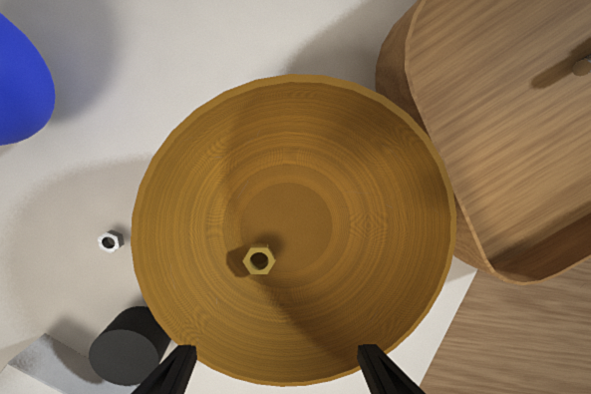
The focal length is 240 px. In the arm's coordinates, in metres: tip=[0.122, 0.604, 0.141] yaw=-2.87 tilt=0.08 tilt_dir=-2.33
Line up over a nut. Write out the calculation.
Nut: at (261, 266)
Where the gripper would land: (266, 252)
Error right in the picture ≈ -0.003 m
Error up in the picture ≈ -0.013 m
Picture right, in the arm's axes = (cos(yaw), sin(yaw)) = (cos(-2.87), sin(-2.87)) = (-0.963, -0.268)
Picture up, in the arm's axes = (-sin(yaw), cos(yaw)) = (0.268, -0.963)
Move = error right × picture right + error up × picture up = -0.003 × (-0.963, -0.268) + (-0.013) × (0.268, -0.963) = (-0.001, 0.013) m
Target = tip + move = (0.122, 0.604) + (-0.001, 0.013) = (0.121, 0.617) m
Distance to move = √((-0.001)² + 0.013²) = 0.013 m
Lined up before the move (within 0.02 m)? 0.013 < 0.02, so yes
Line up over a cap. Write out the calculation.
Cap: at (129, 347)
Where the gripper would land: (266, 252)
Error right in the picture ≈ -0.092 m
Error up in the picture ≈ -0.059 m
Picture right, in the arm's axes = (cos(yaw), sin(yaw)) = (cos(-2.87), sin(-2.87)) = (-0.963, -0.268)
Picture up, in the arm's axes = (-sin(yaw), cos(yaw)) = (0.268, -0.963)
Move = error right × picture right + error up × picture up = -0.092 × (-0.963, -0.268) + (-0.059) × (0.268, -0.963) = (0.073, 0.081) m
Target = tip + move = (0.122, 0.604) + (0.073, 0.081) = (0.195, 0.685) m
Distance to move = √(0.073² + 0.081²) = 0.109 m
Lined up before the move (within 0.02 m)? 0.109 ≥ 0.02, so no
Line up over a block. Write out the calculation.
Block: at (57, 389)
Where the gripper would land: (266, 252)
Error right in the picture ≈ -0.143 m
Error up in the picture ≈ -0.089 m
Picture right, in the arm's axes = (cos(yaw), sin(yaw)) = (cos(-2.87), sin(-2.87)) = (-0.963, -0.268)
Picture up, in the arm's axes = (-sin(yaw), cos(yaw)) = (0.268, -0.963)
Move = error right × picture right + error up × picture up = -0.143 × (-0.963, -0.268) + (-0.089) × (0.268, -0.963) = (0.114, 0.124) m
Target = tip + move = (0.122, 0.604) + (0.114, 0.124) = (0.236, 0.728) m
Distance to move = √(0.114² + 0.124²) = 0.168 m
Lined up before the move (within 0.02 m)? 0.168 ≥ 0.02, so no
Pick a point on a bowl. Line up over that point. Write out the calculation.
Bowl: at (319, 218)
Where the gripper would land: (266, 252)
Error right in the picture ≈ 0.037 m
Error up in the picture ≈ 0.019 m
Picture right, in the arm's axes = (cos(yaw), sin(yaw)) = (cos(-2.87), sin(-2.87)) = (-0.963, -0.268)
Picture up, in the arm's axes = (-sin(yaw), cos(yaw)) = (0.268, -0.963)
Move = error right × picture right + error up × picture up = 0.037 × (-0.963, -0.268) + 0.019 × (0.268, -0.963) = (-0.031, -0.028) m
Target = tip + move = (0.122, 0.604) + (-0.031, -0.028) = (0.091, 0.576) m
Distance to move = √((-0.031)² + (-0.028)²) = 0.042 m
Lined up before the move (within 0.02 m)? 0.042 ≥ 0.02, so no
